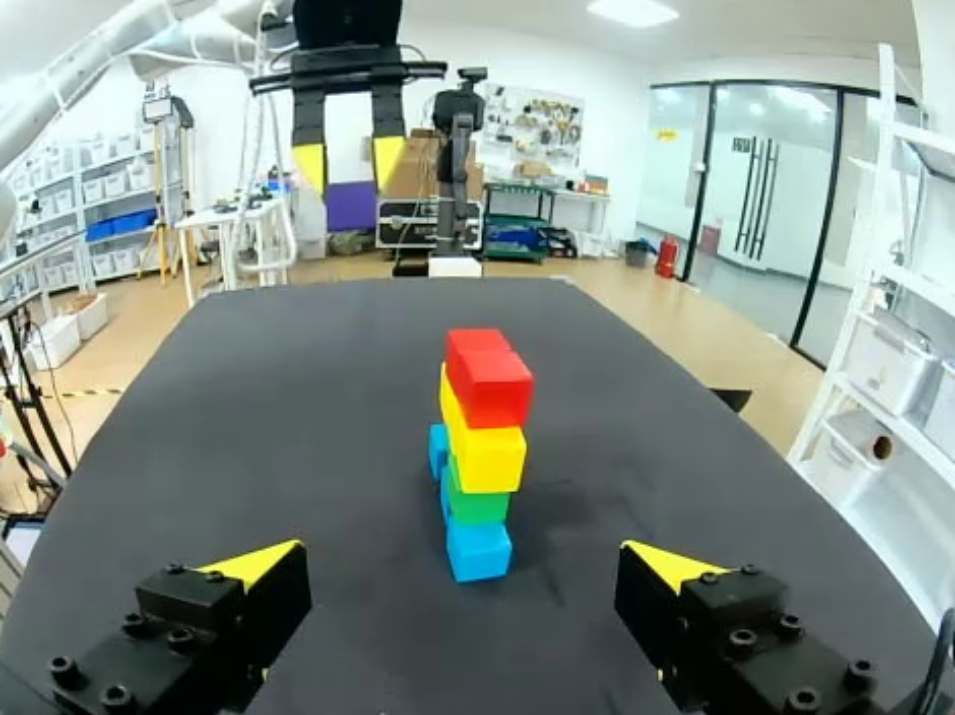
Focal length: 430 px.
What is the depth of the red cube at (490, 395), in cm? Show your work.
Real span ≈ 3.9 cm
Endpoints: (490, 352), (490, 427)
Apparent span = 427 − 352 = 75 px
Depth = focal length × real span ÷ apparent span = 430 × 3.9 ÷ 75 = 22.4 cm
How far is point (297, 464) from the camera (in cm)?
31.0
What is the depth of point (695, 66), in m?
3.093
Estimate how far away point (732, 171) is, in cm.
324.0
